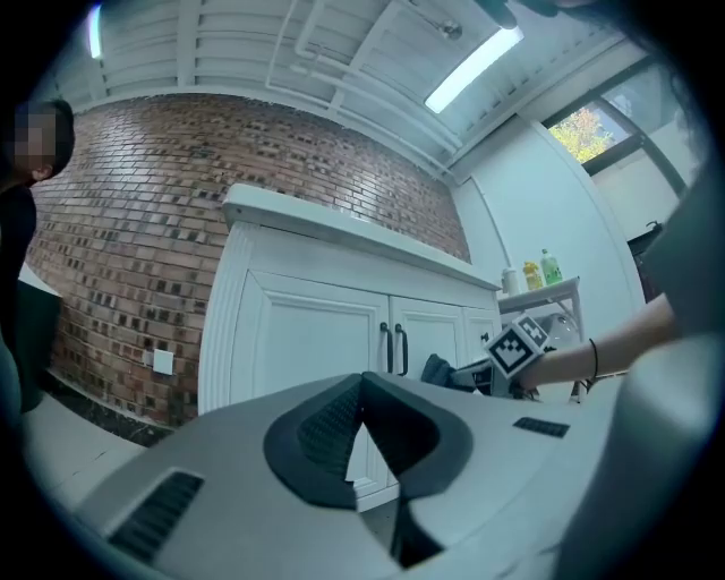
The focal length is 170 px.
In this image, the depth of the spot at [321, 216] is roughly 12.3 inches.
The scene depth at the spot at [356, 139] is 55.0 inches.
The spot at [495, 286] and the spot at [483, 403] sit about 31.8 inches from each other.
The spot at [205, 349] sits 7.9 inches from the camera.
The camera sees the spot at [495, 286] at a depth of 25.6 inches.
Compared with the spot at [207, 330], the spot at [204, 246] is farther from the lens by 16.0 inches.
From the viewpoint of this photo, the spot at [483, 403] is 2.3 inches away.
